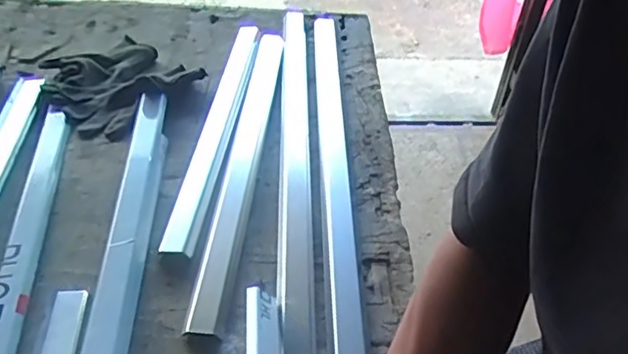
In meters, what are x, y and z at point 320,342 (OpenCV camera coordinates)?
(0.007, 0.178, 0.632)

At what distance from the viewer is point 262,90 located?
96.0 cm

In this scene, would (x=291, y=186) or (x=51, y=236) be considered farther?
(x=291, y=186)

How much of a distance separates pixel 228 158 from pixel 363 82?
0.961 ft

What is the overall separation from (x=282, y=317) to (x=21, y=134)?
20.42 inches

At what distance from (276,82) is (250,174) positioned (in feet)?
0.739

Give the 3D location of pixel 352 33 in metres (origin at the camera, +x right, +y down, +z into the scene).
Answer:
(0.075, -0.274, 1.124)

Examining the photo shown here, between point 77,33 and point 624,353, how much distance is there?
3.507 feet

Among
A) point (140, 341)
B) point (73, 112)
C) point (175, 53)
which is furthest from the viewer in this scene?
point (175, 53)

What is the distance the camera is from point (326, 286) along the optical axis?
687 millimetres

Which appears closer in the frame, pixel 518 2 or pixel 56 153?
pixel 56 153

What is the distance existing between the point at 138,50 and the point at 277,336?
2.046 ft

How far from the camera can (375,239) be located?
74.4cm

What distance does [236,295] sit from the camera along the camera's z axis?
66.2 cm

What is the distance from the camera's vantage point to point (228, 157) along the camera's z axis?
84.3 centimetres

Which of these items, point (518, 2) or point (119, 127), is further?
point (518, 2)

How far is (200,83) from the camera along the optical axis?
0.963 meters

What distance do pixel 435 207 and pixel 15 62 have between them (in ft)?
4.288

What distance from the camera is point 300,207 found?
0.772m

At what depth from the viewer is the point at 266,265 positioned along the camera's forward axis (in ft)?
2.324

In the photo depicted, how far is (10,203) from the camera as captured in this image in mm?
755

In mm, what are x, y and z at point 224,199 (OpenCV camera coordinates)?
(-118, 30, 773)

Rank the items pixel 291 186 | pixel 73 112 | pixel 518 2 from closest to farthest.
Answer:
1. pixel 291 186
2. pixel 73 112
3. pixel 518 2
